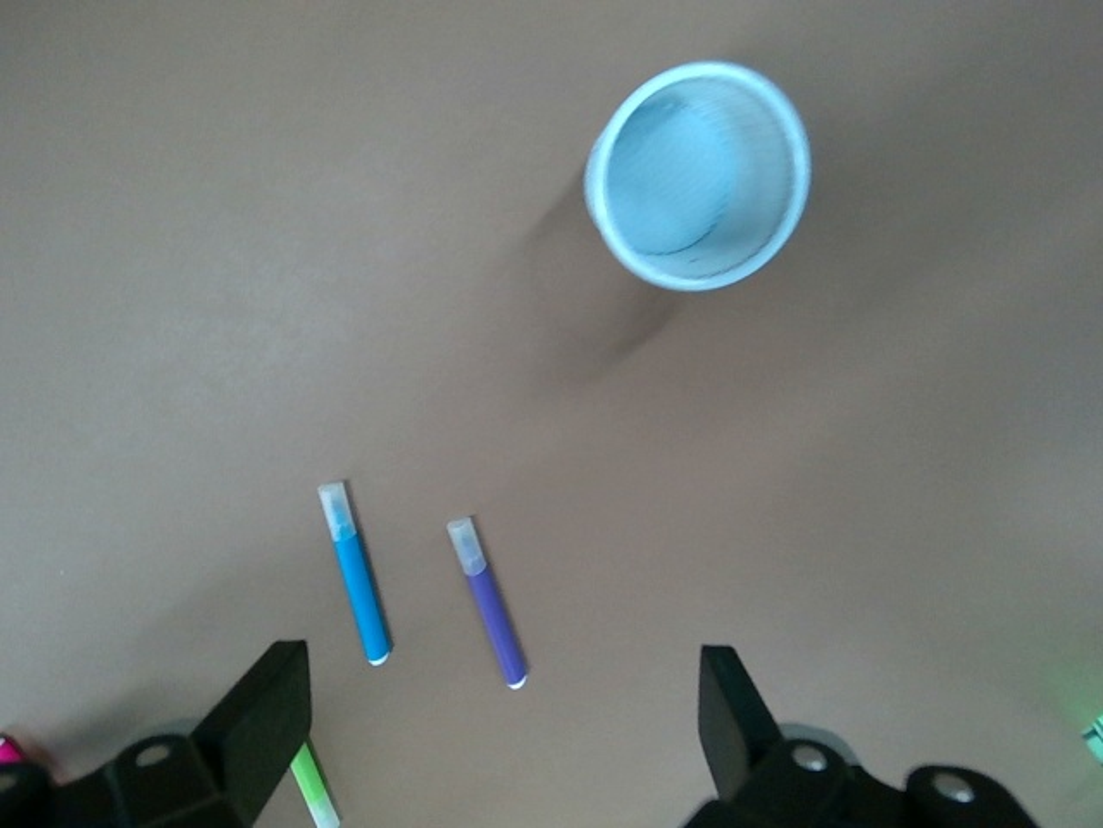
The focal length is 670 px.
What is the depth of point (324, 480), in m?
0.417
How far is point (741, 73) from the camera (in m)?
0.264
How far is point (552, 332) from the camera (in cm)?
39.2
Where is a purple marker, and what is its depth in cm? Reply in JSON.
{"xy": [461, 530], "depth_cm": 42.3}
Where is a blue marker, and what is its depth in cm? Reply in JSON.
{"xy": [335, 499], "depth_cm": 41.3}
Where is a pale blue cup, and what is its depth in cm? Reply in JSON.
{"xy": [698, 168], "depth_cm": 36.1}
